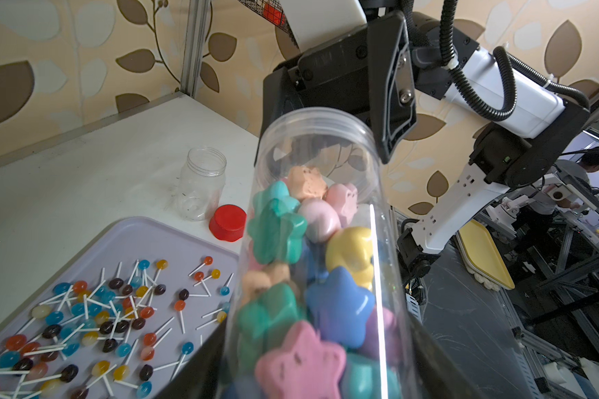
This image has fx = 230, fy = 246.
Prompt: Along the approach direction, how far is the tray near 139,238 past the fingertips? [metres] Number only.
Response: 0.246

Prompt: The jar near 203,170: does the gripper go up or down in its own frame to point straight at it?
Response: down

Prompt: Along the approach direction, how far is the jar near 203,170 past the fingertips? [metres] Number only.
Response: 0.297

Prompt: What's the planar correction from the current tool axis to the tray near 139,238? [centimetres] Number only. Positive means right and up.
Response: [-30.4, -14.7]

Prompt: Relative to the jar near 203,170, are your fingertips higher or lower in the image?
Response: lower

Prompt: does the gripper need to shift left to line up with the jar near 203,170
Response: yes

